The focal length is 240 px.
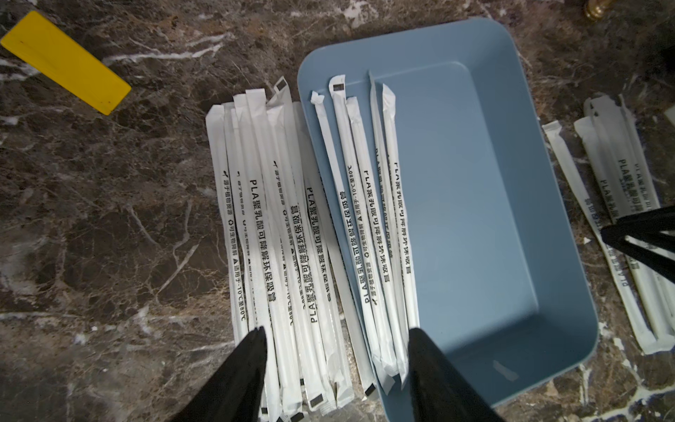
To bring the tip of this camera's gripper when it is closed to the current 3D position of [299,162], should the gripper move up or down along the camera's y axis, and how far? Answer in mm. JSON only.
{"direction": "up", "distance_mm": 83}

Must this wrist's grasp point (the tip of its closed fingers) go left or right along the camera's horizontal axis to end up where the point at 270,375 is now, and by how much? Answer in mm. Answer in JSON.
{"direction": "left", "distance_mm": 47}

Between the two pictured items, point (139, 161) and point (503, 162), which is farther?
point (503, 162)

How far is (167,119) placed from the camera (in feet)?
0.64

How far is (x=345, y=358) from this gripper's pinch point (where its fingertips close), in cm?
12.1

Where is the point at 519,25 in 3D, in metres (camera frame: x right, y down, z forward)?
(0.198, -0.177, 0.249)

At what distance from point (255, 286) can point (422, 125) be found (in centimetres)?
19.6

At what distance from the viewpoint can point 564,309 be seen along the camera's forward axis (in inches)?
8.19

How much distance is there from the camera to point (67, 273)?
6.94 inches

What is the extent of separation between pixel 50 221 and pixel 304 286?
19.7 cm

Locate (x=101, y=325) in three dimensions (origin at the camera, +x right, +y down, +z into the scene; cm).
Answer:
(-17.2, 8.5, 17.7)

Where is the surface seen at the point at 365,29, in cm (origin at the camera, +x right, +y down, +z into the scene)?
(3.3, -15.6, 22.5)

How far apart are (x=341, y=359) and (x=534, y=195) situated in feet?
0.70

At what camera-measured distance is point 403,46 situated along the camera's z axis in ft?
0.66

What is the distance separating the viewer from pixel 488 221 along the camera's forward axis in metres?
0.22

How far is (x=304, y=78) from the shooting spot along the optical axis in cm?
18.6

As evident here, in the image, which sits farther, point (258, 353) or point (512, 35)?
point (512, 35)

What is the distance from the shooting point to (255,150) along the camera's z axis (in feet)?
0.63

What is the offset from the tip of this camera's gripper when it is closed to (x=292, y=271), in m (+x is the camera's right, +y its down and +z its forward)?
(-0.031, -0.001, 0.092)

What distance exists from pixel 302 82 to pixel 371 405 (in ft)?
0.83

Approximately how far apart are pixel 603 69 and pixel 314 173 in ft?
1.11

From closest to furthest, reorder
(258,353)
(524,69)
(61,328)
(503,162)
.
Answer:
1. (258,353)
2. (61,328)
3. (503,162)
4. (524,69)

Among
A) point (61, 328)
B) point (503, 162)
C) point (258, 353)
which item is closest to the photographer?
point (258, 353)

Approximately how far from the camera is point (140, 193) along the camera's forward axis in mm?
188

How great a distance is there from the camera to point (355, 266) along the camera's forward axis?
20.0cm

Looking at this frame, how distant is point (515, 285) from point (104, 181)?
0.36 metres

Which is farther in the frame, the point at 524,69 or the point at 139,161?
the point at 524,69
